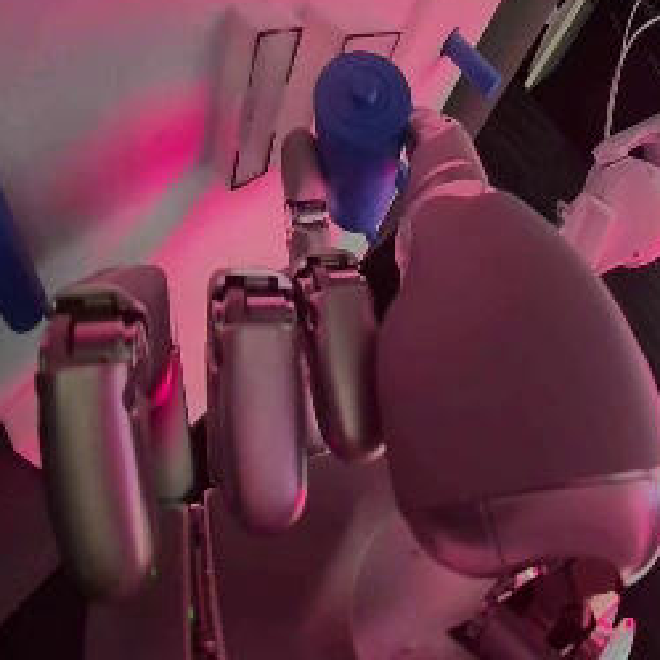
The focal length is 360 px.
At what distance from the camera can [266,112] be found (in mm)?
113

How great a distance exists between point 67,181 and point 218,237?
0.290 feet

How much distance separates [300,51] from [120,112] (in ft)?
0.192

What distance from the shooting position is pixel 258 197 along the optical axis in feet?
0.568

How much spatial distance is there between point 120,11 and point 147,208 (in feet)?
0.202

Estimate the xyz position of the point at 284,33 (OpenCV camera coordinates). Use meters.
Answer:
(-0.016, -0.069, 0.090)

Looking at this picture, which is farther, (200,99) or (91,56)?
(200,99)

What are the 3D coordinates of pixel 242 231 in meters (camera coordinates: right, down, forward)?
(-0.047, -0.040, 0.184)

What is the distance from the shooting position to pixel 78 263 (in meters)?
0.108

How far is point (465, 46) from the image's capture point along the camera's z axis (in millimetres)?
185

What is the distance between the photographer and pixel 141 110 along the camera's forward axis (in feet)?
0.289

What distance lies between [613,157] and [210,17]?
0.351 m

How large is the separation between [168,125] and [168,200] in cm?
2.9

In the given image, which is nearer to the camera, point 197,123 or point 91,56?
point 91,56

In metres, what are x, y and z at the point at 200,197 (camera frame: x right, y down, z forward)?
(-0.054, -0.041, 0.138)

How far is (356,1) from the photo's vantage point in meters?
0.117

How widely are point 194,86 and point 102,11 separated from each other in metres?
0.039

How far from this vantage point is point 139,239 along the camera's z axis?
0.126 m

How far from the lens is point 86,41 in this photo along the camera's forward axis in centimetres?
6.2

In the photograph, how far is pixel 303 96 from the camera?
0.388ft
